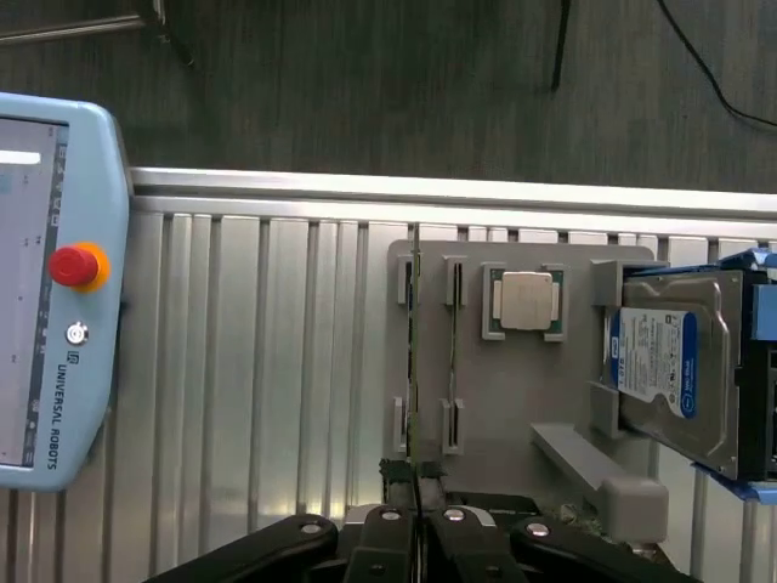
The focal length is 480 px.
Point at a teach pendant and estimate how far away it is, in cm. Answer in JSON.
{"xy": [49, 278], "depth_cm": 35.7}
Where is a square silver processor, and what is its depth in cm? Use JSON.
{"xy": [526, 301], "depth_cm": 36.0}
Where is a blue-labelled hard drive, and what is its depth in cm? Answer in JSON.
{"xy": [674, 364], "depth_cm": 27.4}
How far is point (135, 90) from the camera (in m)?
1.219
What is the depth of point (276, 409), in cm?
38.3
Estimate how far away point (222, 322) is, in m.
0.384
